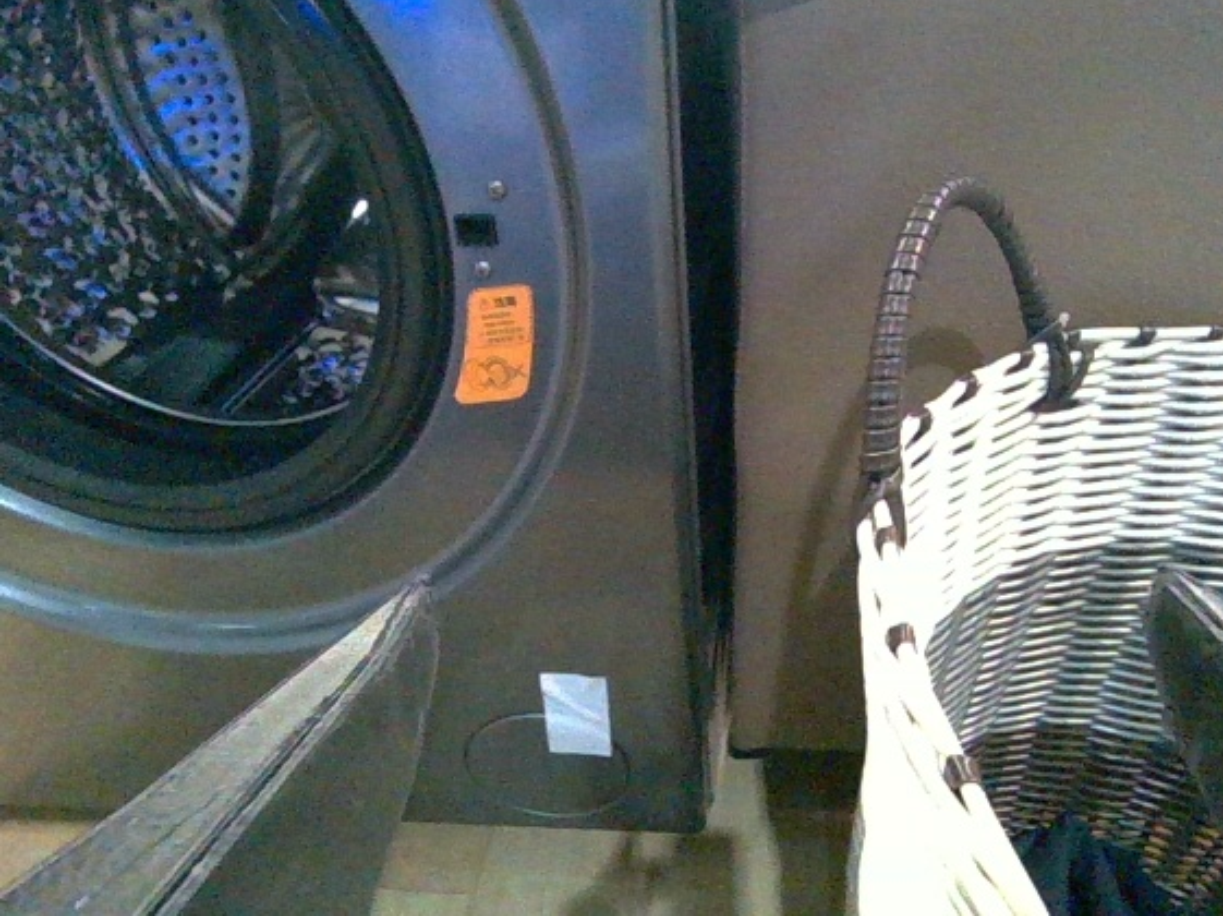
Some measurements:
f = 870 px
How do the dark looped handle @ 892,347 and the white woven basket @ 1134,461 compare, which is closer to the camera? dark looped handle
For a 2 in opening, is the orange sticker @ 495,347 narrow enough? yes
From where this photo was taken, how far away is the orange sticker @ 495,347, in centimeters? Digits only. 41.9
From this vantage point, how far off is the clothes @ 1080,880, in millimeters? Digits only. 477
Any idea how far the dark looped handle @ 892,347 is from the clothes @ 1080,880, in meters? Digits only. 0.381
